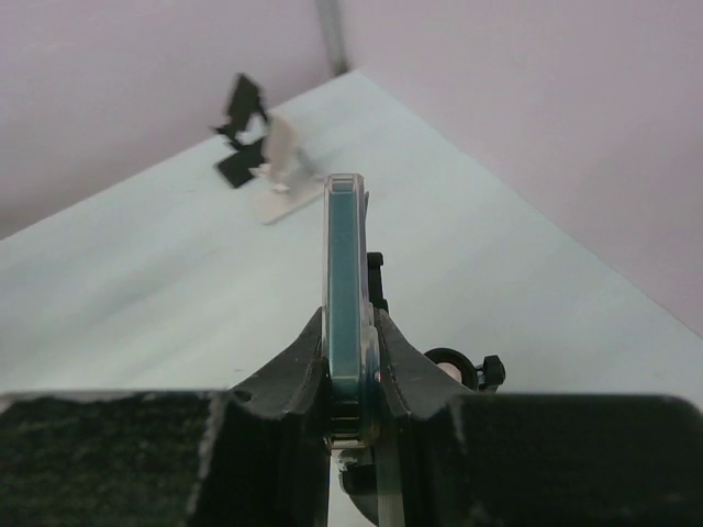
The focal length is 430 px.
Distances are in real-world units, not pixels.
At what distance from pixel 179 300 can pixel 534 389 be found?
0.442 metres

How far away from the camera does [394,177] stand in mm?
637

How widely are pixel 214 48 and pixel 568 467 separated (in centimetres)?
82.7

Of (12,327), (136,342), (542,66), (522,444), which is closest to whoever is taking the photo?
(522,444)

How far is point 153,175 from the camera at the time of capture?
0.734m

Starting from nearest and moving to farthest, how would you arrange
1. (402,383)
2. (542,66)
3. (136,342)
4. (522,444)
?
1. (522,444)
2. (402,383)
3. (542,66)
4. (136,342)

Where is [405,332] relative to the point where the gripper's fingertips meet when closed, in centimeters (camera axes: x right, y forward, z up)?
(5.7, 34.0, -5.7)

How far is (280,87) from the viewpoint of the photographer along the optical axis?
0.827 m

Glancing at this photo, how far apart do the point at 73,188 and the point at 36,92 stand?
17.0 centimetres

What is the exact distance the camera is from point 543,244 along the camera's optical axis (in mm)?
528

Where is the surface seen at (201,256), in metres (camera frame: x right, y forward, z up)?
(-0.219, 0.607, 0.015)

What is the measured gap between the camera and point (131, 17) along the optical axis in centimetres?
62.7

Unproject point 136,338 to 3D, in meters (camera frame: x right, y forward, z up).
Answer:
(-0.279, 0.541, -0.091)

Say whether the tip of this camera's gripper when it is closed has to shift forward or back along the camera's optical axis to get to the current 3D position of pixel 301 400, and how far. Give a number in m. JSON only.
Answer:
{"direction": "back", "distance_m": 0.077}

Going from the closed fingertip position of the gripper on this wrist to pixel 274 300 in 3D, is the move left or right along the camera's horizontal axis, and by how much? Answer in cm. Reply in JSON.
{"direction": "left", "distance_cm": 10.3}

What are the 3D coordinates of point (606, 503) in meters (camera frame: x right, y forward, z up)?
(0.017, 0.029, -0.016)

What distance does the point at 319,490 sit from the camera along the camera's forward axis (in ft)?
0.263

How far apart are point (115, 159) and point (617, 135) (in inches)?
29.95

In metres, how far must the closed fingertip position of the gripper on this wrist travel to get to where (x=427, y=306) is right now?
0.365

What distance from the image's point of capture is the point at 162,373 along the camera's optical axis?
0.507 meters

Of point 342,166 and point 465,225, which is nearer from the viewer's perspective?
point 465,225

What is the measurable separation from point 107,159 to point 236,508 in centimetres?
84.8

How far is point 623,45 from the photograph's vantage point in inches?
13.81

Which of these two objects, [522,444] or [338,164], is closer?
[522,444]

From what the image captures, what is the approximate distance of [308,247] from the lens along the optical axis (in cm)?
58.4

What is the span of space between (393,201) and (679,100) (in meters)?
0.343
